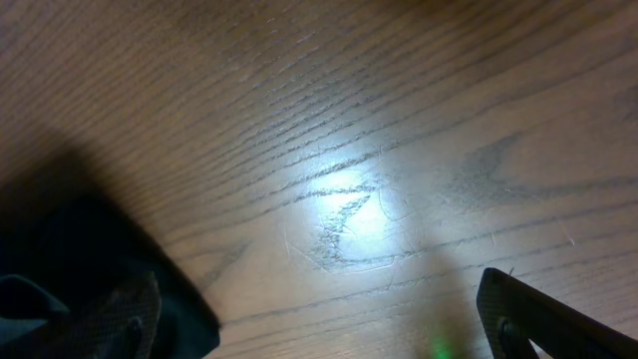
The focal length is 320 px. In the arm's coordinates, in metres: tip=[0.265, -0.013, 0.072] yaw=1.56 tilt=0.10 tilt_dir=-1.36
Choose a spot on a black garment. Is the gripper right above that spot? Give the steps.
Black garment: pixel (81, 250)
Where the gripper would land: (332, 173)
Gap right in the picture ≈ -0.151 m
Gap up in the picture ≈ -0.053 m
Picture right, in the arm's axes = (cos(yaw), sin(yaw)) = (cos(1.56), sin(1.56)) = (0.011, 1.000)
Picture up, in the arm's axes = (-sin(yaw), cos(yaw)) = (-1.000, 0.011)
Move = gap right × picture right + gap up × picture up = -0.151 × (0.011, 1.000) + (-0.053) × (-1.000, 0.011) = (0.051, -0.152) m
New position = tip + move = (0.265, -0.013) + (0.051, -0.152) = (0.316, -0.165) m
Length of the move = √(0.051² + (-0.152)²) = 0.160 m
Lined up (within 0.02 m)? 0.160 ≥ 0.02, so no
